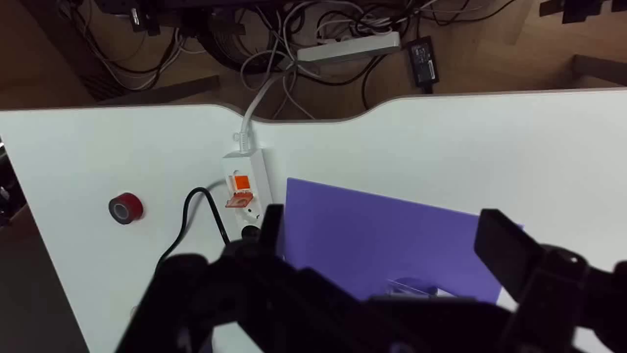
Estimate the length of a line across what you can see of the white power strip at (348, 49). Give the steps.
Physical size ≈ 34.2 cm
Edge pixels: (297, 59), (400, 40)
Size in pixels = sqrt((400 - 297)^2 + (59 - 40)^2) = 105 px
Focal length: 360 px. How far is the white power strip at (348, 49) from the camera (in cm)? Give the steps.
Distance from the camera = focal length * physical size / size in pixels = 360 * 34.2 / 105 = 117.3 cm
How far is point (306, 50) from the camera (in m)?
1.198
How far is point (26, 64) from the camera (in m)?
1.172
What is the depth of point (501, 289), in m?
0.526
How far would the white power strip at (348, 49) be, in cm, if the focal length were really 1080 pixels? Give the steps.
Distance from the camera = focal length * physical size / size in pixels = 1080 * 34.2 / 105 = 351.8 cm
